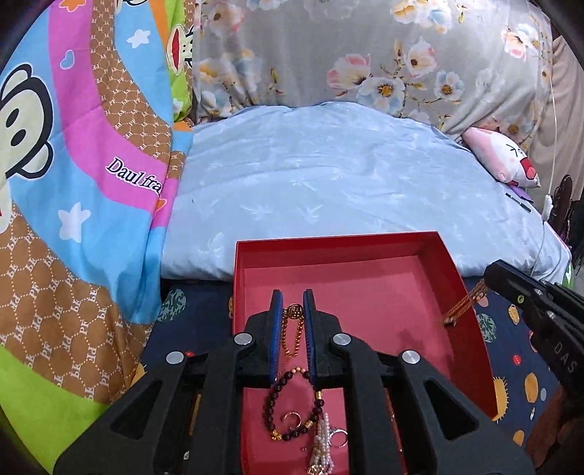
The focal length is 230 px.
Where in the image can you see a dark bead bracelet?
(272, 402)

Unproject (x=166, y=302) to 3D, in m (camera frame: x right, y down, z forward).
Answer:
(-0.165, 0.086, 0.254)

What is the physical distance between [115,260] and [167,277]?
75mm

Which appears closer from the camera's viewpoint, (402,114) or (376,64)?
(376,64)

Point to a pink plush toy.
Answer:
(504, 161)

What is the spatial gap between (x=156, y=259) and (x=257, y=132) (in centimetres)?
51.9

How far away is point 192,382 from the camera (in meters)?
0.059

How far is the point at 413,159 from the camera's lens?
1.923 ft

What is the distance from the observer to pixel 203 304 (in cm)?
25.2

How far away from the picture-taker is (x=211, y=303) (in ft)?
0.835

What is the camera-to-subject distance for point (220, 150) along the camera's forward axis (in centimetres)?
51.4

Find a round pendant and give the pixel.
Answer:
(293, 311)

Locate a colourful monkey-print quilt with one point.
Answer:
(73,183)

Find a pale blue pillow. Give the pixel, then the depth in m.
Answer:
(329, 183), 0.413 m

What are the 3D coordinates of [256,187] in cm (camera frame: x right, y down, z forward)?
(-6.1, -8.6, 37.9)

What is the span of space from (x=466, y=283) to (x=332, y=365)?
35.0 centimetres

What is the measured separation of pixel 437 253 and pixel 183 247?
0.328 metres

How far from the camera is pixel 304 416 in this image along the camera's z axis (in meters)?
0.156

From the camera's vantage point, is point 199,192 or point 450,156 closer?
point 199,192

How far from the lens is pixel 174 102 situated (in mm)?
550

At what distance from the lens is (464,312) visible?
0.610ft

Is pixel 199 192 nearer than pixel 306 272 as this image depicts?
No

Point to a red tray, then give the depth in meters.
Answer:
[431, 252], 0.252 meters
